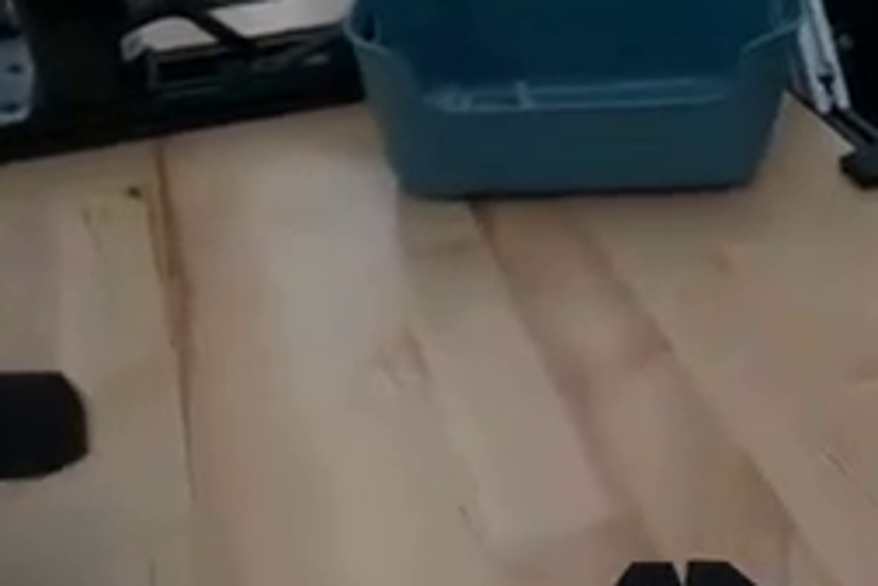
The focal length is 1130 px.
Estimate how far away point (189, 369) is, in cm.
43.8
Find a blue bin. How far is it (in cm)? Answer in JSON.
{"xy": [574, 60], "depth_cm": 59.1}
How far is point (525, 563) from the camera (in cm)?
35.3
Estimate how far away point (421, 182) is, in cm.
52.3
